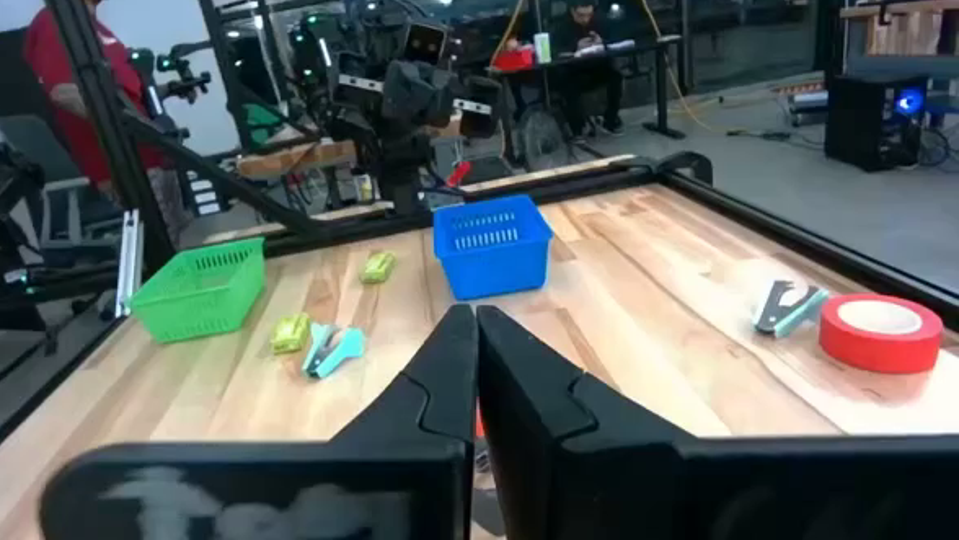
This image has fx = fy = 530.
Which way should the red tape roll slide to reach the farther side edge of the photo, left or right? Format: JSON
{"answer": "left"}

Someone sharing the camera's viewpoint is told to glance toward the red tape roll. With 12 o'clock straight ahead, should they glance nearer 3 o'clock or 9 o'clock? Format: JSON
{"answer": "3 o'clock"}

